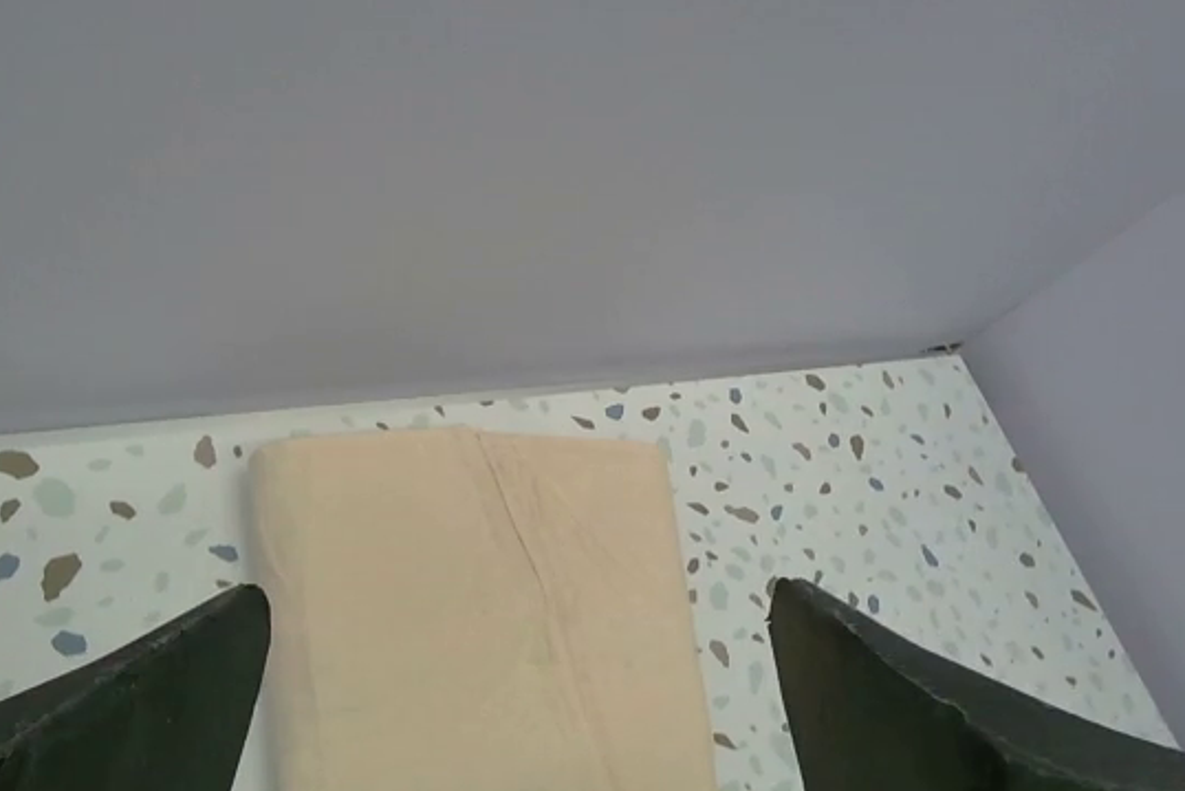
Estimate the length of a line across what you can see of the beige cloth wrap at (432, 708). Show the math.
True size ≈ 24.9 cm
Endpoints: (274, 722), (700, 687)
Size in pixels = √((700 − 274)² + (722 − 687)²) = 427 px
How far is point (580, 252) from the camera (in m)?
0.50
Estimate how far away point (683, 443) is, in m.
0.66
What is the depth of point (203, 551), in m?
0.47
